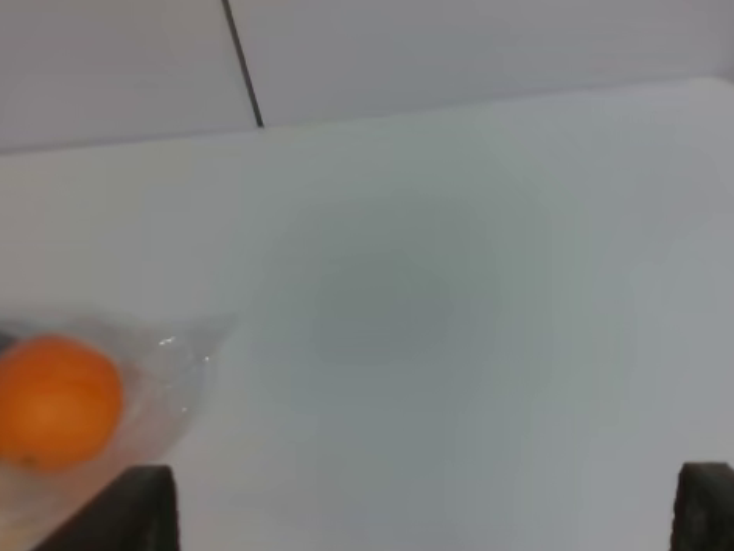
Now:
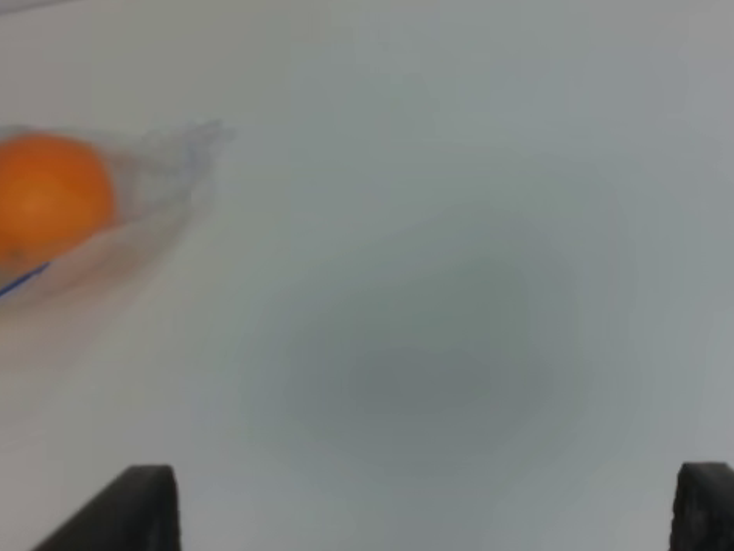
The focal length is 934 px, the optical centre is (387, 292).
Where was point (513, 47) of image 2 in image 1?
[501, 254]
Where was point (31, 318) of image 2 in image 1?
[38, 509]
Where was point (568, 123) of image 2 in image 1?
[548, 346]
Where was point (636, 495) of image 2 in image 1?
out of view
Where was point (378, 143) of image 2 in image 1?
[372, 347]
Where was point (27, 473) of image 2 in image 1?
out of view
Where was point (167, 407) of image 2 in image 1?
out of view
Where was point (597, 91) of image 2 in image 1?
[576, 313]
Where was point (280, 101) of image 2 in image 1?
[281, 288]
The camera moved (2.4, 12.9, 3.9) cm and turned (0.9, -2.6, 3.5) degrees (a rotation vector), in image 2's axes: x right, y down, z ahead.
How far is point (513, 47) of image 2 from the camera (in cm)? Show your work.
Same point in image 1: (501, 254)
Lens distortion: small
Without the rotation = (501, 254) rotated by (-0.9, 2.6, -3.5) degrees = (542, 260)
Disparity in y = 260 − 47 = 213 px
Pixels from centre = 260 − 292 = -32 px
Depth = (focal length × move down − pixels from centre × move ahead) / disparity = (934 × 12.9 − (-32) × 3.9) / 213 = (12048.6 − (-124.8)) / 213 = 12173.4 / 213 = 57.2 cm
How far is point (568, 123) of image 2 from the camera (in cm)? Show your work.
Same point in image 1: (548, 346)
Lens distortion: small
Without the rotation = (548, 346) rotated by (-0.9, 2.6, -3.5) degrees = (596, 350)
Disparity in y = 350 − 123 = 227 px
Pixels from centre = 350 − 292 = 58 px
Depth = (focal length × move down − pixels from centre × move ahead) / disparity = (934 × 12.9 − 58 × 3.9) / 227 = (12048.6 − 226.2) / 227 = 11822.4 / 227 = 52.1 cm
